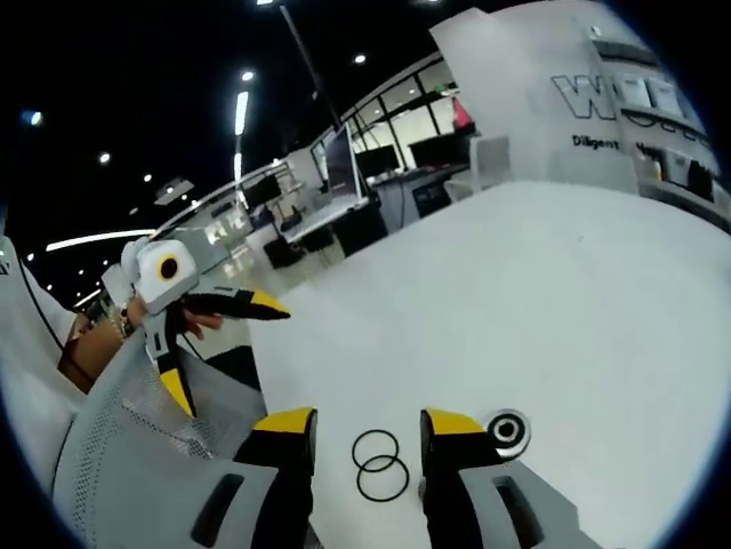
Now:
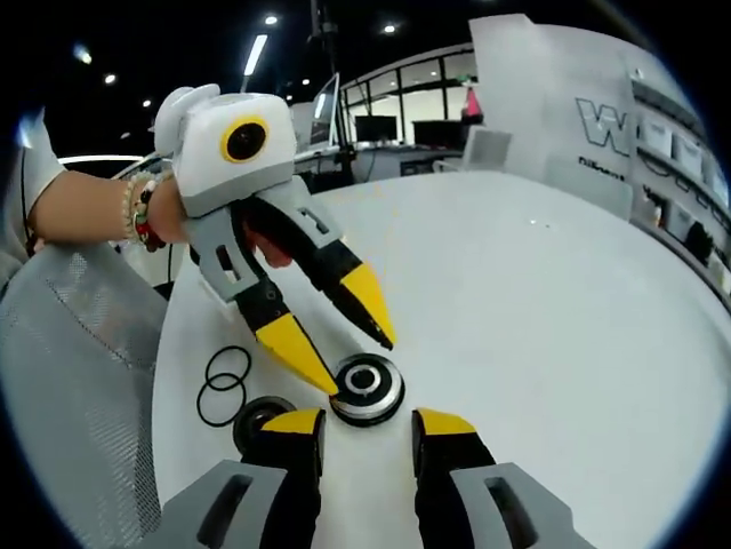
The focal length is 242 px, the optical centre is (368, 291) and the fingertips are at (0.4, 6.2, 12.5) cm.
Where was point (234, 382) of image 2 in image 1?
[389, 461]
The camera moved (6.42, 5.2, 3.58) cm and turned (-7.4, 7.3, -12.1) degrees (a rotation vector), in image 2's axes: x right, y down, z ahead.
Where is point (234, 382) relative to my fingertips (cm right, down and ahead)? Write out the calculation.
Match in image 1: (389, 461)
Lens distortion: too large to triangulate
Estimated depth: about 14.6 cm
Right of the camera: about -9.6 cm
Down from the camera: about 6.5 cm
From the fingertips = (right, down, depth) - fingertips = (-9.6, 6.5, 14.6) - (0.4, 6.2, 12.5) = (-10.0, 0.3, 2.1) cm
If I closed now, would that point be between the fingertips? no
